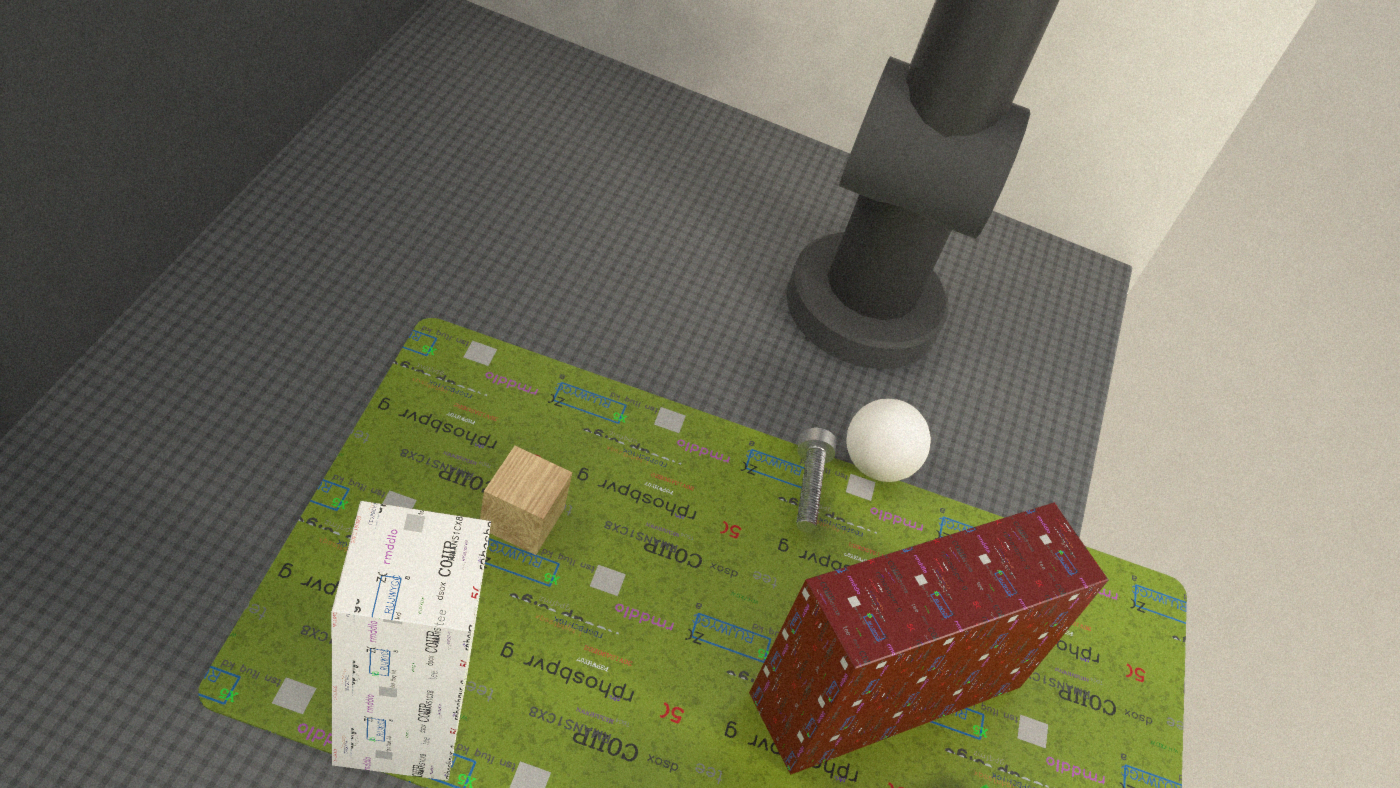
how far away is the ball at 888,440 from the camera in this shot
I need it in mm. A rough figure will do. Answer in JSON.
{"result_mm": 1041}
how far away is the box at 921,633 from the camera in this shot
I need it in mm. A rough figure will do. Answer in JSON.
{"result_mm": 819}
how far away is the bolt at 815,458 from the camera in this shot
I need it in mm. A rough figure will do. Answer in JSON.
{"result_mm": 1061}
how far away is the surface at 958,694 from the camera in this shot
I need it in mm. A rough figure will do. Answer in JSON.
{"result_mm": 933}
